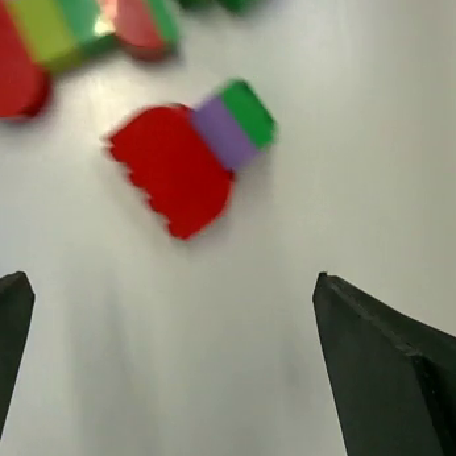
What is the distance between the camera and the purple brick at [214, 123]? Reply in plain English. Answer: Estimated at 223 millimeters.
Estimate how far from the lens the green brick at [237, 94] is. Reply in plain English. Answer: About 223 millimeters from the camera.
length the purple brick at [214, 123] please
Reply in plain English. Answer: Around 31 millimeters long.
